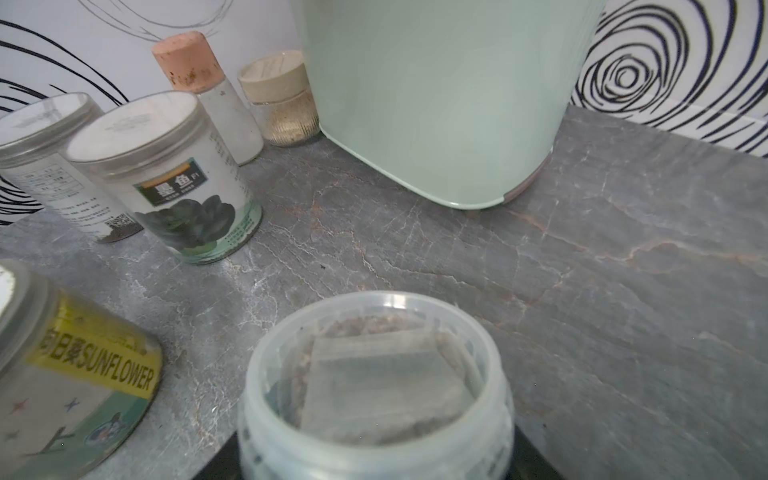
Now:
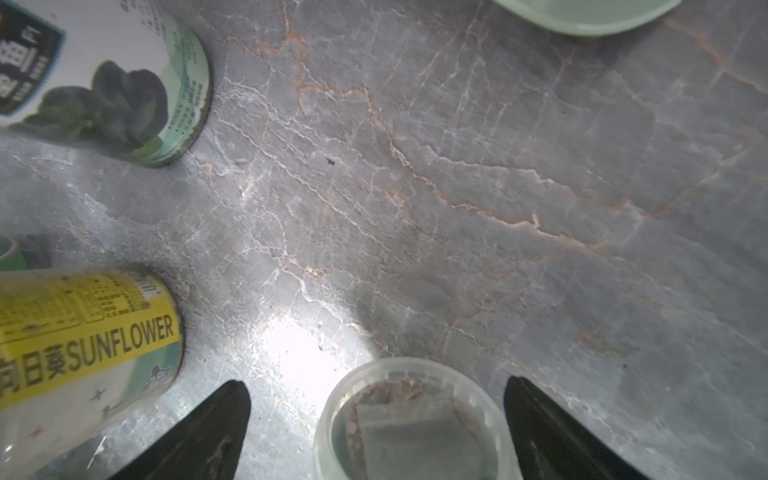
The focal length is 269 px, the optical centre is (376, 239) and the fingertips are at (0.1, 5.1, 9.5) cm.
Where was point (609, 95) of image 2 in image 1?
[489, 240]
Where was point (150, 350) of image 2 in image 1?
[125, 391]
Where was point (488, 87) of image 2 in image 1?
[422, 234]
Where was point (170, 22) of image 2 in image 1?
[251, 192]
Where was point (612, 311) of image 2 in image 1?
[522, 374]
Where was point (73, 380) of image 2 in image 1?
[72, 374]
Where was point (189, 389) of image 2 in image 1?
[126, 463]
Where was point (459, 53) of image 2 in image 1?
[406, 218]
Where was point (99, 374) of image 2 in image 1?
[87, 384]
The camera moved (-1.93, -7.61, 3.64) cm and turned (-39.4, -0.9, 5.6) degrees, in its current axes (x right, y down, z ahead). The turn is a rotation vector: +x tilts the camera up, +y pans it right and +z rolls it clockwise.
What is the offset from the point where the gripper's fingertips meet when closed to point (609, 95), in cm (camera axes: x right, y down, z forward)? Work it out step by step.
In image 1: (489, 240)
Lens distortion: small, but non-square pixels can throw off triangulation
Estimated depth ≈ 11.6 cm
Right of the camera ≈ 10.1 cm
Down from the camera ≈ -5.8 cm
Offset = (right, down, depth) - fingertips = (10.1, -5.8, 11.6) - (0.1, 5.1, 9.5) = (10.0, -10.9, 2.1) cm
Is that point where the fingertips would close? no
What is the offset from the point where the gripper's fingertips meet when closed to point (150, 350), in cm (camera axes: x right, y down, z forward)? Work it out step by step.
In image 1: (125, 391)
Lens distortion: small
Corrected for the turn = (125, 391) rotated by (39.4, 0.9, -5.6) degrees = (171, 211)
Shift in y = 211 - 350 = -139 px
Pixels from centre = 211 - 239 = -28 px
Depth = (focal length * move down - pixels from centre * move ahead) / shift = (269 * (-7.61) - (-28) * 3.64) / (-139) = (-2047.09 - (-101.92)) / (-139) = -1945.17 / (-139) = 14.0 cm
Right of the camera ≈ -11.8 cm
Down from the camera ≈ 5.4 cm
Offset = (right, down, depth) - fingertips = (-11.8, 5.4, 14.0) - (0.1, 5.1, 9.5) = (-11.9, 0.3, 4.5) cm
Is that point where the fingertips would close? no
